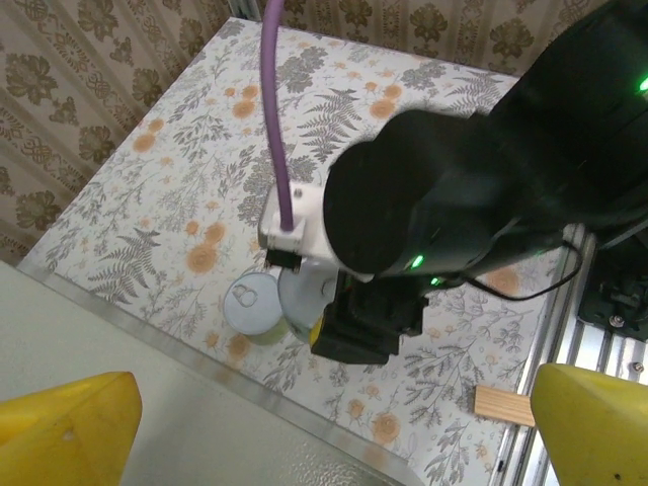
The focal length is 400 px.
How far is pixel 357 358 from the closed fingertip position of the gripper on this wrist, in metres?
0.210

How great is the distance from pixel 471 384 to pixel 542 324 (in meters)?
0.111

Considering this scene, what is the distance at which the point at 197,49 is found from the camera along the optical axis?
2.564 ft

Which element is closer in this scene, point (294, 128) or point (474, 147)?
point (474, 147)

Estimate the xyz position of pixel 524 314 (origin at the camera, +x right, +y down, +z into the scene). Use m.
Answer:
(0.233, 0.084, 0.463)

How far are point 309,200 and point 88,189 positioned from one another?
0.553 metres

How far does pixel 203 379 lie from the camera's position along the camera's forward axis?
13.1 cm

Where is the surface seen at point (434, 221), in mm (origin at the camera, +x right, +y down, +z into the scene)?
(40, -8, 148)

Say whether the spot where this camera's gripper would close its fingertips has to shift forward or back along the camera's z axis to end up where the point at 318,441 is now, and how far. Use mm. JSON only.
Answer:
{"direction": "forward", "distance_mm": 24}

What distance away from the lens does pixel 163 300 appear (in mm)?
537

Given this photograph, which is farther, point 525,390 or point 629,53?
point 525,390

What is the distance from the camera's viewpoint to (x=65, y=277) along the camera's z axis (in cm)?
57.3

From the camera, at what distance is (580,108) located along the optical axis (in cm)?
16.1

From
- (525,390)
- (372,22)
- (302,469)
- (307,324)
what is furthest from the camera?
(372,22)

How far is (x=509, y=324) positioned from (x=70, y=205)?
678mm

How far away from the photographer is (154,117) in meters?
0.703

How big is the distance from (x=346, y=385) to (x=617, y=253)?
13.59 inches

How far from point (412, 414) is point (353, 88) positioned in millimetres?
509

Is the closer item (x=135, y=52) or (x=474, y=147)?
(x=474, y=147)

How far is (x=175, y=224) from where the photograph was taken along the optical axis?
59.2 cm

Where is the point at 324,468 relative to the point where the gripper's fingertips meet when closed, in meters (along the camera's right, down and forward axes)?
(-0.003, 0.031, 0.020)

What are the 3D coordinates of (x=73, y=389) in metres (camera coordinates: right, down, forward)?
(-0.053, 0.030, 0.081)

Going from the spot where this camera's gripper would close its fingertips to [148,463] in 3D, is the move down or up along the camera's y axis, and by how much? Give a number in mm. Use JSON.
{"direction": "down", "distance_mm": 34}

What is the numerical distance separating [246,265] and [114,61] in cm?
41.8

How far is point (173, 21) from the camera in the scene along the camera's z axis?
2.333ft

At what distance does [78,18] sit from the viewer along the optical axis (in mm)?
569

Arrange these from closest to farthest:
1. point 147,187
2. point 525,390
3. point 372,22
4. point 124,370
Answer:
point 124,370 < point 525,390 < point 147,187 < point 372,22
